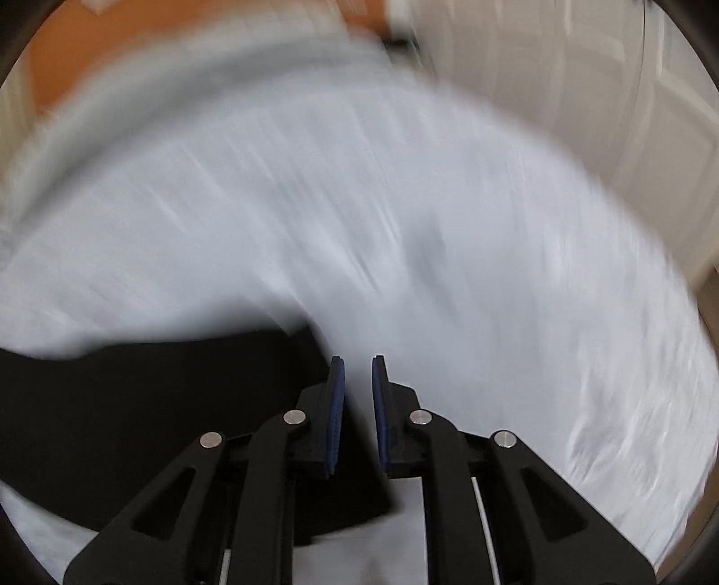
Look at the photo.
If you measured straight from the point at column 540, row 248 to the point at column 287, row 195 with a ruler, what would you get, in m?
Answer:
0.198
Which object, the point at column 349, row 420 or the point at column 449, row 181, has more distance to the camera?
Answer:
point at column 449, row 181
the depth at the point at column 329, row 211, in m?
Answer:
0.191
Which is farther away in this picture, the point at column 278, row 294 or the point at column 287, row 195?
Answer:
point at column 287, row 195
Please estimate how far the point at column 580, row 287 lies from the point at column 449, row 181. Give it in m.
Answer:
0.138
